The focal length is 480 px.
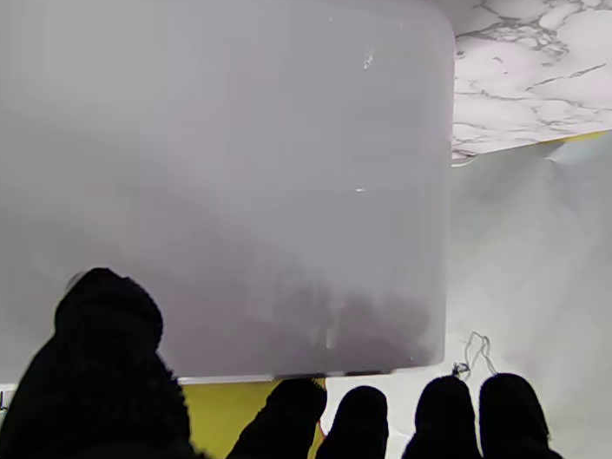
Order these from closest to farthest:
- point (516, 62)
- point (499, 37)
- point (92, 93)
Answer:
point (92, 93), point (499, 37), point (516, 62)

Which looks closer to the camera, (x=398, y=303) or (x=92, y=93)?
(x=92, y=93)

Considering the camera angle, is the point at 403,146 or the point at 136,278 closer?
the point at 136,278

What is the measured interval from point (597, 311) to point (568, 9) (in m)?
0.59

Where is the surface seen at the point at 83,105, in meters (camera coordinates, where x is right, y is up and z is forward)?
(-0.067, 0.037, 0.146)

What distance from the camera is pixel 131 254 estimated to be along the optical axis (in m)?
0.15

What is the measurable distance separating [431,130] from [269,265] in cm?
7.7

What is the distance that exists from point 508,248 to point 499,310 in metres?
0.10

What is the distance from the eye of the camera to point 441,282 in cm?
17.7

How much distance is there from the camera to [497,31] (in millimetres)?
247

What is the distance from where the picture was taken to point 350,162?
0.539ft

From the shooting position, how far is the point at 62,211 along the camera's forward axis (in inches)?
5.73

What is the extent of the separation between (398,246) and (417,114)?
0.160 ft

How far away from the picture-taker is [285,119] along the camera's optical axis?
15.9 cm

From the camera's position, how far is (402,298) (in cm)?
16.9

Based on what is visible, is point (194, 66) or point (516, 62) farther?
point (516, 62)

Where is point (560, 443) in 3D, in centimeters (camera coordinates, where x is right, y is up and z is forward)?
(37.7, -31.7, 68.0)

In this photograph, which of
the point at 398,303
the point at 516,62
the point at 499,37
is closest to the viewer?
the point at 398,303

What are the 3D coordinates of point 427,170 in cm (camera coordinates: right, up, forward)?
(4.5, 2.2, 17.3)

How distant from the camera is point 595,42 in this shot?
0.833 feet

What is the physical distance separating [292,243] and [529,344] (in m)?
0.69

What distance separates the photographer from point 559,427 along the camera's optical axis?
68.5 centimetres
